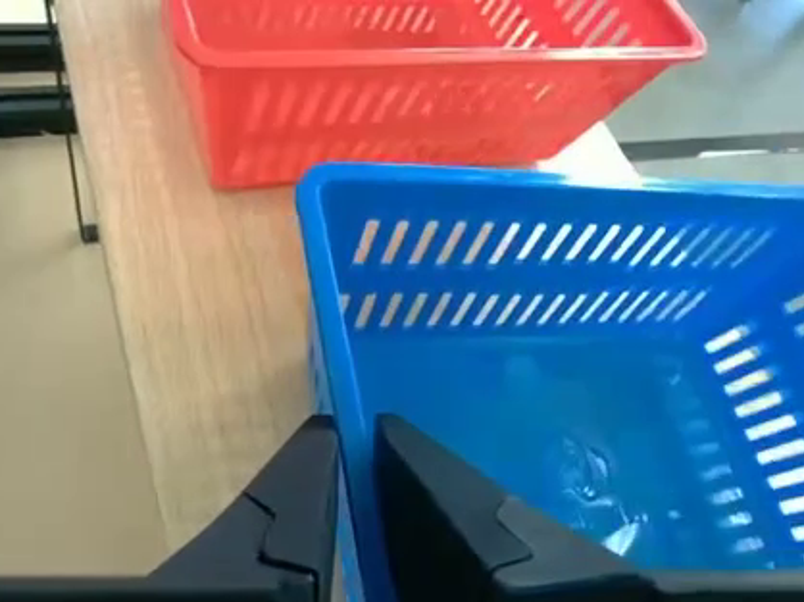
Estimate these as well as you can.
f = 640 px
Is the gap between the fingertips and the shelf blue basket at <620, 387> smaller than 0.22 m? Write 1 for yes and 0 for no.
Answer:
1
